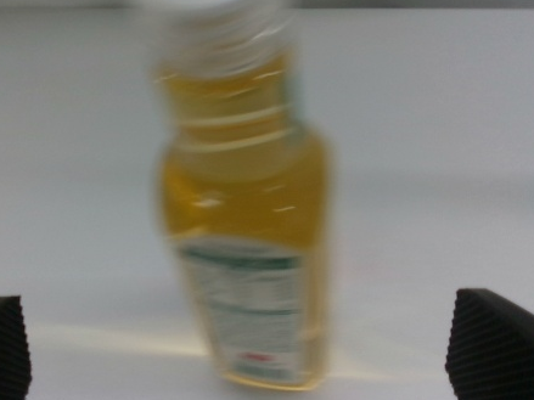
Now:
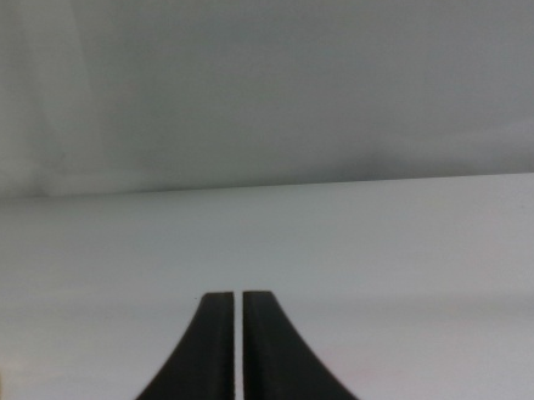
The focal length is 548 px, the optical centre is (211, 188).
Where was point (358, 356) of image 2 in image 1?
[369, 251]
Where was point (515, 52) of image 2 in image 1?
out of view
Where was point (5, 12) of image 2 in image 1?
out of view
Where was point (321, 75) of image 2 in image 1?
out of view
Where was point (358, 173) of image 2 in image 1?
[388, 4]
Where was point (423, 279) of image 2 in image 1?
[454, 155]
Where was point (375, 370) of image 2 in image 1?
[388, 269]
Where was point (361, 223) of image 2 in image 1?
[387, 75]
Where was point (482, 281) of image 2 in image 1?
[522, 162]
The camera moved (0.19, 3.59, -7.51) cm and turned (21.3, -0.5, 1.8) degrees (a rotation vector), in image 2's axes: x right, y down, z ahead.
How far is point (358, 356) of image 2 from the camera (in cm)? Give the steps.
In image 1: (369, 251)
Lens distortion: small
Without the rotation = (369, 251) rotated by (-21.3, 0.5, -1.8) degrees = (399, 472)
Parallax in y = 472 − 356 = 116 px
Pixels from centre = 472 − 188 = 284 px
Depth = (focal length × move down − pixels from centre × move ahead) ÷ parallax = (548 × 3.59 − 284 × (-7.51)) ÷ 116 = (1967.32 − (-2132.84)) ÷ 116 = 4100.16 ÷ 116 = 35.3 cm
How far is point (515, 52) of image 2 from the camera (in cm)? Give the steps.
In image 1: out of view, so can't triangulate
Estimated depth ≈ 49.3 cm
